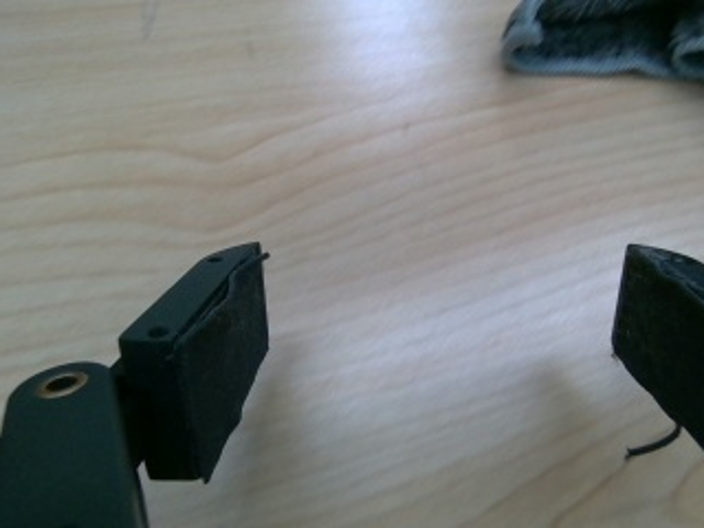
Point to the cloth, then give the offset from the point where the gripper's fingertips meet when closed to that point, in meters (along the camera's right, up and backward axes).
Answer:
(685,45), offset (0.094, 0.081, -0.041)

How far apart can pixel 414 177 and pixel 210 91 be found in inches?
2.97

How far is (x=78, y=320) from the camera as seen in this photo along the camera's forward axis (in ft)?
0.41

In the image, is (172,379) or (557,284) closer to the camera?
(172,379)

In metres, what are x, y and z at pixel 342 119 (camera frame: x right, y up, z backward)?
(-0.003, 0.046, -0.154)

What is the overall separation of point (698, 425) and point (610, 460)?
0.03 meters

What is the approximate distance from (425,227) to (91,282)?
8.9cm

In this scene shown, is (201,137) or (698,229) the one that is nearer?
(698,229)

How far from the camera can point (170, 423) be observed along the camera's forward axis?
0.07 metres

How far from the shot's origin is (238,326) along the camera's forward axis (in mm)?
85

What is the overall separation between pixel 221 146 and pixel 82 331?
6.5 cm

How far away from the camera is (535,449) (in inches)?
3.94

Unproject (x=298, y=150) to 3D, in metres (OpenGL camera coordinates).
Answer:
(-0.016, 0.035, -0.148)

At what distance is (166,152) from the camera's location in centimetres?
14.9

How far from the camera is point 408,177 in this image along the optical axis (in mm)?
141

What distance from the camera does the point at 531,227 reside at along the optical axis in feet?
0.42

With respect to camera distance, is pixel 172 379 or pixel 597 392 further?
pixel 597 392

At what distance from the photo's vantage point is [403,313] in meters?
0.12
